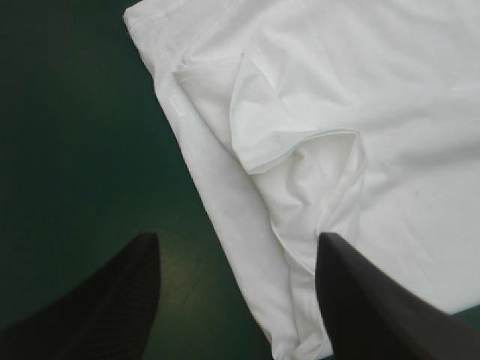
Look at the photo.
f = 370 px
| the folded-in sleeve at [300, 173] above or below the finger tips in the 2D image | above |
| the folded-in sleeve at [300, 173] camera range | 11.0 in |
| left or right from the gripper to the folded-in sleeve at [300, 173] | right |
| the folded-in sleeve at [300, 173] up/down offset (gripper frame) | down by 1.4 in |
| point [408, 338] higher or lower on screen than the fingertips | lower |
